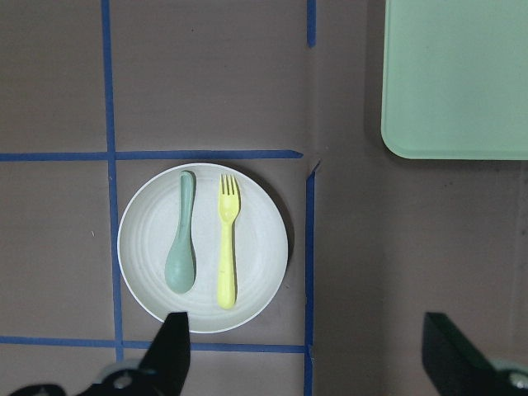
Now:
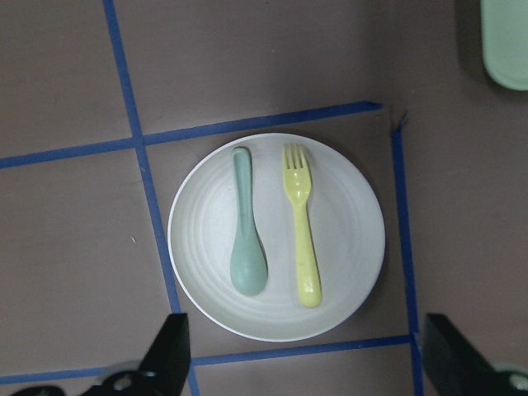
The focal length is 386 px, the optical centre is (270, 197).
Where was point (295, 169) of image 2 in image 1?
[228, 195]
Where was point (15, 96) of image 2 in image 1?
[22, 107]
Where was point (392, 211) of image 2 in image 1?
[300, 239]
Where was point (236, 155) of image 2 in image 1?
[182, 177]
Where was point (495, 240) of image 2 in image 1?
[379, 275]
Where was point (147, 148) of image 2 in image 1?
[117, 162]
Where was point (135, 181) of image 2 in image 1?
[103, 185]
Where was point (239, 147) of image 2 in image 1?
[186, 171]
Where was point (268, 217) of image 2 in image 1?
[203, 230]
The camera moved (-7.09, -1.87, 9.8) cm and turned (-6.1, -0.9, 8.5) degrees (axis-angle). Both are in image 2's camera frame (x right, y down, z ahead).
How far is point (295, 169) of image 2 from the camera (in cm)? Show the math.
Match in image 1: (228, 195)
Lens distortion: small
Corrected for the turn = (228, 195) rotated by (6.1, 0.9, -8.5) degrees = (231, 160)
Disparity in x = 231 - 295 = -64 px
Pixels from centre = 231 - 270 = -39 px
Depth = (focal length * move right - pixels from centre * move ahead) / disparity = (386 * (-7.09) - (-39) * 9.8) / (-64) = (-2736.74 - (-382.2)) / (-64) = -2354.54 / (-64) = 36.8 cm
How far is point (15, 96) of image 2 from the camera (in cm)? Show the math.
Match in image 1: (22, 107)
Lens distortion: small
Corrected for the turn = (22, 107) rotated by (6.1, 0.9, -8.5) degrees = (10, 102)
Disparity in y = 102 - 96 = 6 px, too small to triangulate
Estimated depth: about 37.0 cm
